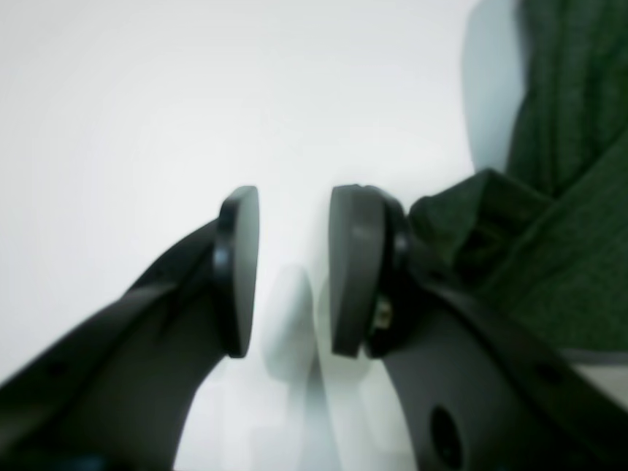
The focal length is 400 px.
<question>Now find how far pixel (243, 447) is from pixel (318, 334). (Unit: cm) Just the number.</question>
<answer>5.5</answer>
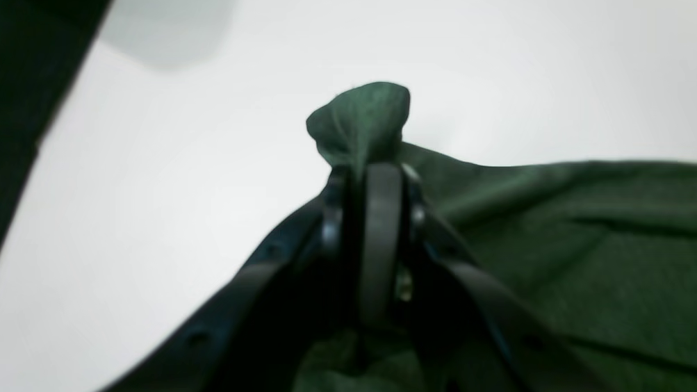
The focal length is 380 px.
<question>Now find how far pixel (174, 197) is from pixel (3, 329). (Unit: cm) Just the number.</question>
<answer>10.4</answer>
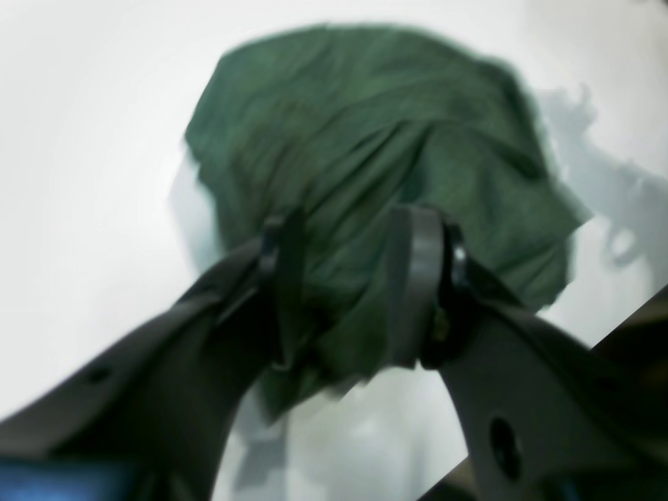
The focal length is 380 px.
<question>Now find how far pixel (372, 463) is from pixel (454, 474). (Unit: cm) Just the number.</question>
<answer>5.3</answer>
